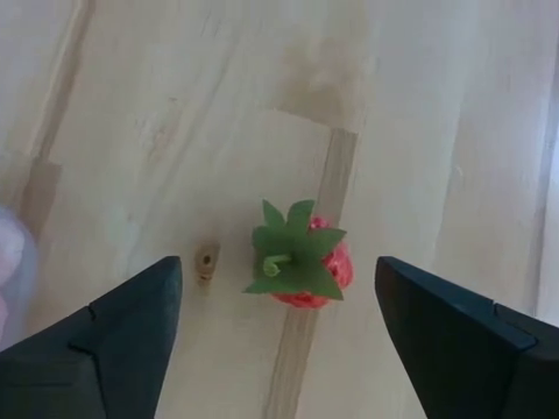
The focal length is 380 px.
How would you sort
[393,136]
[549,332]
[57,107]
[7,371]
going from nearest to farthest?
1. [7,371]
2. [549,332]
3. [57,107]
4. [393,136]

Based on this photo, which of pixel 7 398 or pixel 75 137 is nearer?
pixel 7 398

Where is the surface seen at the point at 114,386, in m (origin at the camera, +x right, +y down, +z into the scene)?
(-0.027, 0.029, 0.060)

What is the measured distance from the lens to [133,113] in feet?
0.47

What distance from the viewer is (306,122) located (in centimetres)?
15.9

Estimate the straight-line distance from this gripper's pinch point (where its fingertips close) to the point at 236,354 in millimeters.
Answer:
51

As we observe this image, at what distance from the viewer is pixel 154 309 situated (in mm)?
76

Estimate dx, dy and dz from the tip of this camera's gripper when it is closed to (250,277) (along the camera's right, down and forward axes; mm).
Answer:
(-14, 8, 36)

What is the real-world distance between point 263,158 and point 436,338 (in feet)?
0.30

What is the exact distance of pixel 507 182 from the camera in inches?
6.90

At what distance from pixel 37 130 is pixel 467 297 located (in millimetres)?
148

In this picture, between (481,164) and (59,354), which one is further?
(481,164)

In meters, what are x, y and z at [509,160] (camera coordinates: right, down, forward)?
(0.103, -0.022, 0.177)

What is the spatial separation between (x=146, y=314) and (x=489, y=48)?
7.58 inches

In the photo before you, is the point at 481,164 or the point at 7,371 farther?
the point at 481,164

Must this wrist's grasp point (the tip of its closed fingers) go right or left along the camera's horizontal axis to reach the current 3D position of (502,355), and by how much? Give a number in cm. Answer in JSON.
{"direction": "right", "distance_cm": 3.5}

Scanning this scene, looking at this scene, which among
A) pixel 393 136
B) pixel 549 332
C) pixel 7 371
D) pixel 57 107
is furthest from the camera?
pixel 393 136

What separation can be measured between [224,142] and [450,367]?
0.11 m

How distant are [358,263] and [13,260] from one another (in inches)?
4.87

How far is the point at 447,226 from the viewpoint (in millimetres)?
166

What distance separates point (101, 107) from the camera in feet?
0.46

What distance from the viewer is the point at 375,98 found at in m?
0.17

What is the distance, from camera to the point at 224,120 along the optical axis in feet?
0.50

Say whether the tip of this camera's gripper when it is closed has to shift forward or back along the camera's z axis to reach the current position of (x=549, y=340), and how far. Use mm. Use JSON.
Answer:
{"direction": "back", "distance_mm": 43}

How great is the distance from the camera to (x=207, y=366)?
13.8 centimetres

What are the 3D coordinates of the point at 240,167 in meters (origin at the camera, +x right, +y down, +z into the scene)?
(-0.016, -0.017, 0.150)

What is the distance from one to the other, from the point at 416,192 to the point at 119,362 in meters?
0.14
